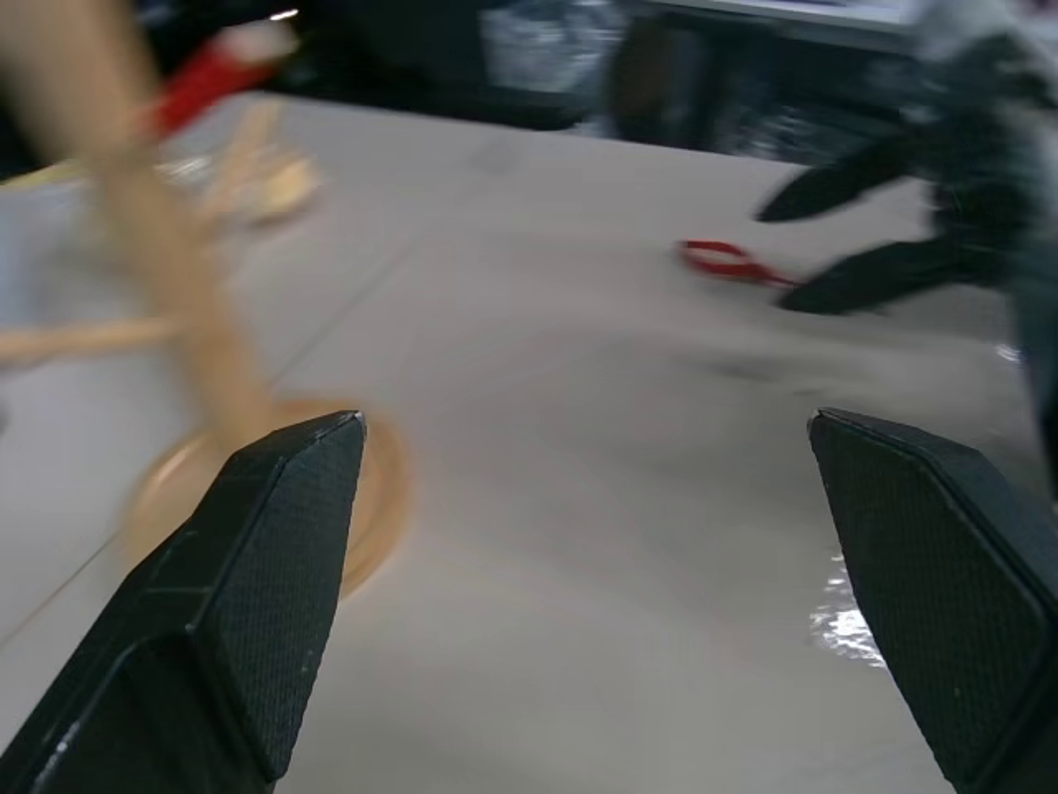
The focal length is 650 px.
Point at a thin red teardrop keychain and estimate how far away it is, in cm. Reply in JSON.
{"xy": [726, 258], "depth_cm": 45.5}
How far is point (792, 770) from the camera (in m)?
0.211
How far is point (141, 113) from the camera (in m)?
0.193
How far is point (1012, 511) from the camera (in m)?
0.066
